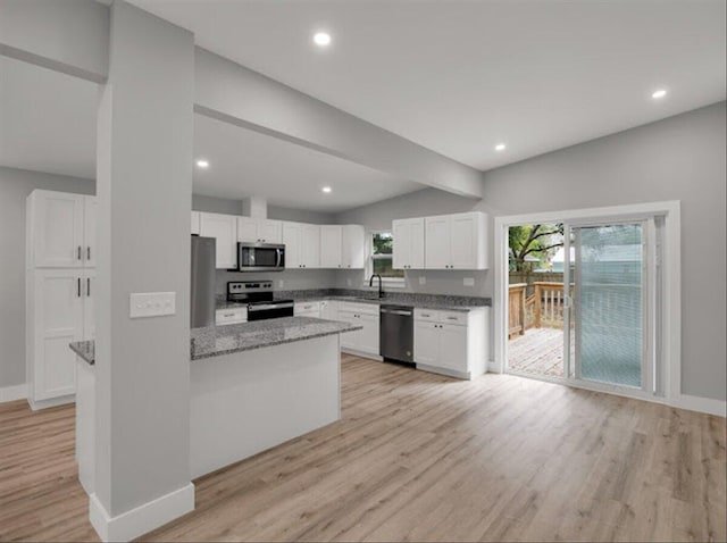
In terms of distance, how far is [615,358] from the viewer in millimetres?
4004

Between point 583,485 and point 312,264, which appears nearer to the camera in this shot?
point 583,485

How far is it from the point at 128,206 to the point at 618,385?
475 cm

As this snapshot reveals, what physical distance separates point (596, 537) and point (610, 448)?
1.18m

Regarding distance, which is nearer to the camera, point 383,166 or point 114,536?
point 114,536

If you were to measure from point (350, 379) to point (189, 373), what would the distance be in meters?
2.69

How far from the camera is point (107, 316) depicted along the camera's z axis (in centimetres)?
178

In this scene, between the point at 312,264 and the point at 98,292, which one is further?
the point at 312,264

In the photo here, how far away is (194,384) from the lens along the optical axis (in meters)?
2.32

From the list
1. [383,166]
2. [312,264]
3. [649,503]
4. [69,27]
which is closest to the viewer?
[69,27]

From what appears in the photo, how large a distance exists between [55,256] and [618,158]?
5.76 meters

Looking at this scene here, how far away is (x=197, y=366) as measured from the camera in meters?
2.33

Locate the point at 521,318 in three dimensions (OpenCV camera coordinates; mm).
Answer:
(2958, 880, 6801)

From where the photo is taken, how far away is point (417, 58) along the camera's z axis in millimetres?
2381

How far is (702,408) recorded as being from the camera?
11.2 feet

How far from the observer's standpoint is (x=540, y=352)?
5.66m

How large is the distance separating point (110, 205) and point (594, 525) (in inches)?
117

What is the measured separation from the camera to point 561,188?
4246mm

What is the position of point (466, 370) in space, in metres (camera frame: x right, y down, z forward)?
(1.26, 1.22, 4.46)

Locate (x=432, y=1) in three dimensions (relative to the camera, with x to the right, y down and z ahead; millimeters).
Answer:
(361, -1416, 1912)

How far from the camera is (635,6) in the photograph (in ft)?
6.58

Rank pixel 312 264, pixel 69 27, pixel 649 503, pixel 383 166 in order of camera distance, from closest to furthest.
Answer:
pixel 69 27 → pixel 649 503 → pixel 383 166 → pixel 312 264

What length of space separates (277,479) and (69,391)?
8.86 feet
